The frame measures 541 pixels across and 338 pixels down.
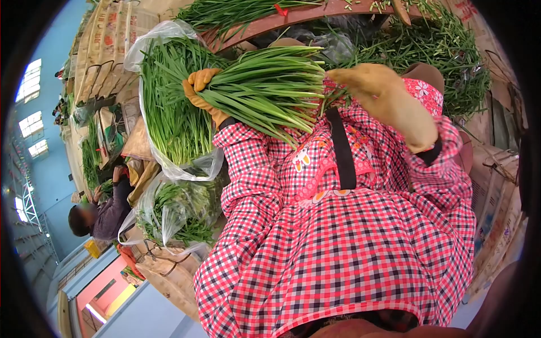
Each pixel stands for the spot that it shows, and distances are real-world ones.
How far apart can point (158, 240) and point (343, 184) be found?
853 millimetres

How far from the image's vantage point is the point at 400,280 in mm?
90

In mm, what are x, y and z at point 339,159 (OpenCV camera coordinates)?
(130, -25, 303)

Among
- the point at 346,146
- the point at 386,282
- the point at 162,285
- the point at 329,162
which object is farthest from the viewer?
the point at 162,285

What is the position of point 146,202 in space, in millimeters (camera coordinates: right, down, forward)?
(-604, 142, 685)

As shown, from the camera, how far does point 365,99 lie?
19.9 cm

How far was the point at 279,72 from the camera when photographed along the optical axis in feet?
0.899

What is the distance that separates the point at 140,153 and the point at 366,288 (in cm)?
115.3

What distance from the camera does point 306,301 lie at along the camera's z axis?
0.116 metres

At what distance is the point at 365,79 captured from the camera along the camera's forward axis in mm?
170

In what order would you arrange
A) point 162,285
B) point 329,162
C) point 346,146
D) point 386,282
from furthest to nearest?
1. point 162,285
2. point 346,146
3. point 329,162
4. point 386,282

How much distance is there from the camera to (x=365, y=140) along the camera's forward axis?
0.308 m

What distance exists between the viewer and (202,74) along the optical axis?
29.5 centimetres

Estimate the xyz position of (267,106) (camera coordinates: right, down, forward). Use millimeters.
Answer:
(-3, -116, 285)

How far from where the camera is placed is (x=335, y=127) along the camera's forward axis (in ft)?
1.081

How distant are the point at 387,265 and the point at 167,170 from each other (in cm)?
64.4

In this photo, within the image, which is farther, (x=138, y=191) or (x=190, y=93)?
(x=138, y=191)

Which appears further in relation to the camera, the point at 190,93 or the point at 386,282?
the point at 190,93

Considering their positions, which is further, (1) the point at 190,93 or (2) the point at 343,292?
(1) the point at 190,93

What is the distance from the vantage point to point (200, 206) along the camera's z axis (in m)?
0.607

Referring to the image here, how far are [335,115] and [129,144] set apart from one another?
49.41 inches

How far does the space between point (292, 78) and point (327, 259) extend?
289mm

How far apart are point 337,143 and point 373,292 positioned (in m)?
0.274
